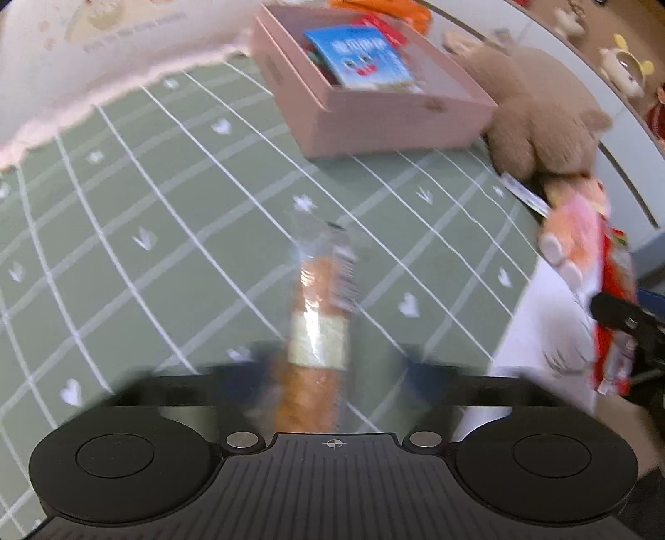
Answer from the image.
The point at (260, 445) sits 6 cm from the camera.
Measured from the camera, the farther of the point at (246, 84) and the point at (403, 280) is the point at (246, 84).
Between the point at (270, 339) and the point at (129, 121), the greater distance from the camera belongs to the point at (129, 121).
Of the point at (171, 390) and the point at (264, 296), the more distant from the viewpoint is the point at (264, 296).
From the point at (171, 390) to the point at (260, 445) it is 3 cm.
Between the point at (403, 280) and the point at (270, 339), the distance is 10 cm.
